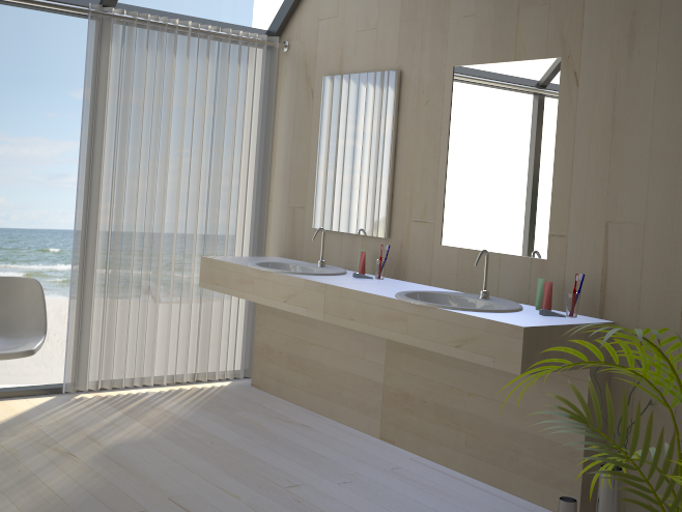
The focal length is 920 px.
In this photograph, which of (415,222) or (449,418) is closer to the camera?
(449,418)

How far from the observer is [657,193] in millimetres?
3507

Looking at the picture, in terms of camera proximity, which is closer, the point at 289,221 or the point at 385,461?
the point at 385,461

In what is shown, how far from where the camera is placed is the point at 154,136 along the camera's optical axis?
5.08 meters

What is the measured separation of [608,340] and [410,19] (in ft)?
6.39

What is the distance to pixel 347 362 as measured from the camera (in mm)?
4805

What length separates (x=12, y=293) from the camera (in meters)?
4.51

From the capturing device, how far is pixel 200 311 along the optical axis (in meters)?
5.41

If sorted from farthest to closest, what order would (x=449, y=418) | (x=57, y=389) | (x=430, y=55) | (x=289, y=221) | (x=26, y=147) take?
1. (x=26, y=147)
2. (x=289, y=221)
3. (x=57, y=389)
4. (x=430, y=55)
5. (x=449, y=418)

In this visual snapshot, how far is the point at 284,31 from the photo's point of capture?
5.54 meters

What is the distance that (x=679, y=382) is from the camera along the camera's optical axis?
200 centimetres

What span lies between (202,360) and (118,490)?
1852 millimetres

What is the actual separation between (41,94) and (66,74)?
52 cm

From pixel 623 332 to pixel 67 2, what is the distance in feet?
10.7

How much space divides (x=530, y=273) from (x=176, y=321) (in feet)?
7.18

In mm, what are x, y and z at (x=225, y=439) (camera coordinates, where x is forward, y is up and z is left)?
(4395, -864, 546)

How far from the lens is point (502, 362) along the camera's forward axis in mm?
3425

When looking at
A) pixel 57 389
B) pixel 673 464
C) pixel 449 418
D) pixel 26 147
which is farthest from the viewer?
pixel 26 147

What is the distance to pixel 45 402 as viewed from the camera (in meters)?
4.82

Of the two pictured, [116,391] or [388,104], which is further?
[116,391]

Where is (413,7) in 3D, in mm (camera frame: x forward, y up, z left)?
(4612, 1267, -368)

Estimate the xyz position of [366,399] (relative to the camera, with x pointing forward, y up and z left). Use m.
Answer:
(4.68, -0.72, -0.13)

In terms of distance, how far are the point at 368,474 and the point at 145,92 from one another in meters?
2.42
